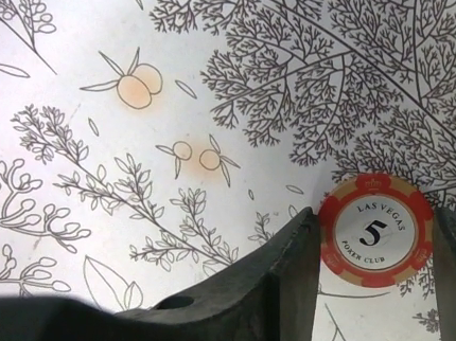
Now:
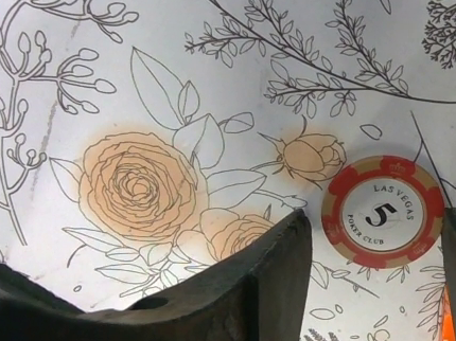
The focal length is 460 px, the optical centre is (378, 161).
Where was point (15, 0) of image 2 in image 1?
out of view
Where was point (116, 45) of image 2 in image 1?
[71, 254]
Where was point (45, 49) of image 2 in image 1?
[10, 258]
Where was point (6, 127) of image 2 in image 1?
out of view
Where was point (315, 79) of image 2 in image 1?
hidden
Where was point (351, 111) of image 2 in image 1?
hidden
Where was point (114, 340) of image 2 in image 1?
on the gripper
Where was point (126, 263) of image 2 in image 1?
out of view
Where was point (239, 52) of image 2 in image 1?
[175, 260]
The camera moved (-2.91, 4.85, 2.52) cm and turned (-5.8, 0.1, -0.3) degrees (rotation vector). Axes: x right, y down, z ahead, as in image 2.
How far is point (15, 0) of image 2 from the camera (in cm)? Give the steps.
Match in image 1: out of view, so can't triangulate
Estimated depth ≈ 12.5 cm
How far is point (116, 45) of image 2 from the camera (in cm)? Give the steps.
Match in image 1: (71, 254)
Lens distortion: small
Without the rotation = (71, 254) rotated by (5.8, -0.1, 0.3) degrees = (74, 205)
Disparity in y = 205 - 45 = 160 px
Pixels from centre = 205 - 161 = 44 px
Depth = (focal length * move down - pixels from centre * move ahead) / disparity = (460 * 4.85 - 44 * 2.52) / 160 = (2231 - 110.88) / 160 = 2120.12 / 160 = 13.3 cm
